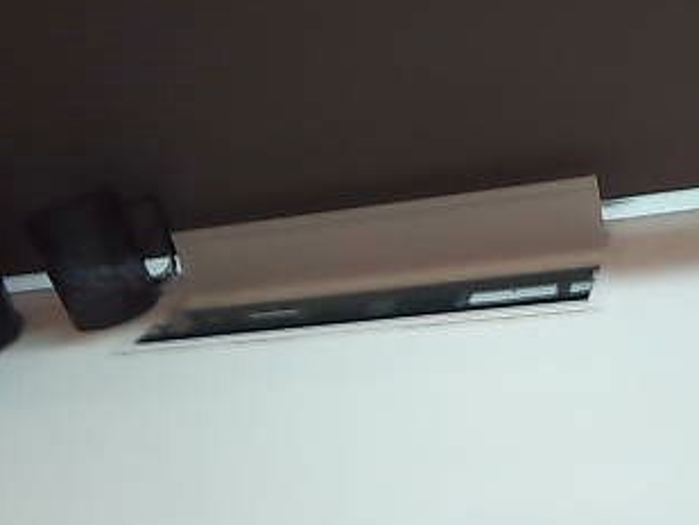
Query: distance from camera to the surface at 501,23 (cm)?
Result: approximately 75.0 cm
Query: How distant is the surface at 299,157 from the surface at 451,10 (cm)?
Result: approximately 18.1 cm
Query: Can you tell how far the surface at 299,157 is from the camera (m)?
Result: approximately 0.861 m
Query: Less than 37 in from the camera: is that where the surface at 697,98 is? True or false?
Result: true
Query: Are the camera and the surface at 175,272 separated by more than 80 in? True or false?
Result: false
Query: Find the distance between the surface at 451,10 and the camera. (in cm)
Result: approximately 75.9 cm
